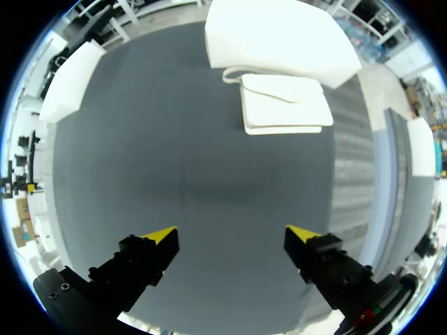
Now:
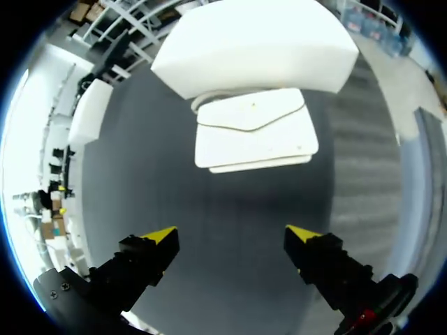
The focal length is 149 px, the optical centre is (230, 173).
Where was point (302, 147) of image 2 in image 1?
[322, 121]
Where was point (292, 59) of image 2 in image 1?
[316, 60]
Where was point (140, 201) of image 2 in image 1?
[148, 169]
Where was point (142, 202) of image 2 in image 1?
[151, 170]
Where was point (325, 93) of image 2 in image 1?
[326, 88]
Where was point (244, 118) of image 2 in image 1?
[285, 93]
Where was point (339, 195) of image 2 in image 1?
[337, 159]
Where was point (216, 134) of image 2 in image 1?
[263, 99]
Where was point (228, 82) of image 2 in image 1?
[258, 61]
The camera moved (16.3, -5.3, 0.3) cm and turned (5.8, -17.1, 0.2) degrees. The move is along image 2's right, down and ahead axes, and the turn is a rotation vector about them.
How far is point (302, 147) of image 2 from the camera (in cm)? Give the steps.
Same point in image 1: (322, 121)
Lens distortion: too large to triangulate
Depth by eye ≈ 19.5 cm
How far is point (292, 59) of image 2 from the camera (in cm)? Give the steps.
Same point in image 1: (316, 60)
Lens distortion: too large to triangulate
Depth by eye ≈ 18.8 cm
